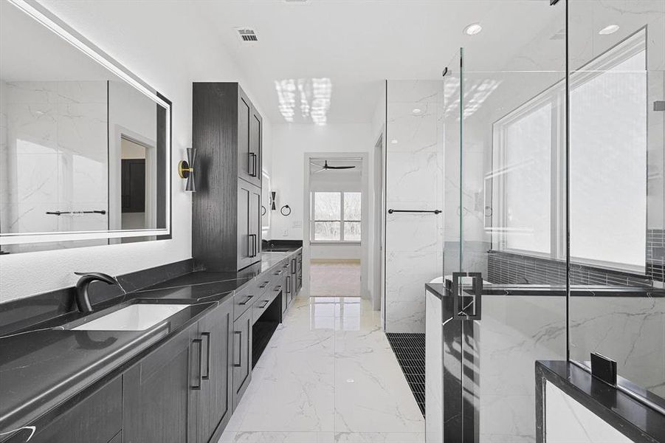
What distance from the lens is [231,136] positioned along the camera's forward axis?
249cm

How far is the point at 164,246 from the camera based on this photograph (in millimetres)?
2066

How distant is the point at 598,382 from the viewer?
66 cm

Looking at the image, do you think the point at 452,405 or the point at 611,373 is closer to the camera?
the point at 611,373

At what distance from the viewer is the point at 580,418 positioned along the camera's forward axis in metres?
0.66

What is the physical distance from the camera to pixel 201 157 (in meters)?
2.50

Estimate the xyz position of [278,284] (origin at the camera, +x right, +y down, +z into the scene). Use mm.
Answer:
(-561, 657, 3355)

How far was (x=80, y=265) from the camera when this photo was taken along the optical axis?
1358 millimetres

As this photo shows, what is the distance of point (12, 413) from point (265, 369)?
2.33m

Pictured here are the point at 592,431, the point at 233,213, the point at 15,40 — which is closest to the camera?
the point at 592,431

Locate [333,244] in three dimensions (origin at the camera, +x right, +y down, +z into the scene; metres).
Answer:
(0.05, 0.73, 10.13)

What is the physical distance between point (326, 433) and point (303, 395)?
433mm

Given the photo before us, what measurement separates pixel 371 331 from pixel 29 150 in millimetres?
3374

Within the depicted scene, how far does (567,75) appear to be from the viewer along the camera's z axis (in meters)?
0.80

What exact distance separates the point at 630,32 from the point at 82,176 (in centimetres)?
177

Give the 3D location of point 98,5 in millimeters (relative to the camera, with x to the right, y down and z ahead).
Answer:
(-1065, -983, 1466)

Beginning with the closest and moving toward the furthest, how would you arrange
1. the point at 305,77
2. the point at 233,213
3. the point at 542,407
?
the point at 542,407
the point at 233,213
the point at 305,77

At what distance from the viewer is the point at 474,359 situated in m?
1.35

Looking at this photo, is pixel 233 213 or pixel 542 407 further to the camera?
pixel 233 213

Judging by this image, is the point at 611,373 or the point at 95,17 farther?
the point at 95,17

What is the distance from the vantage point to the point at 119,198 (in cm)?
160

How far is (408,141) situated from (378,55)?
3.31 ft

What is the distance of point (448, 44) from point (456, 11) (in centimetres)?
51
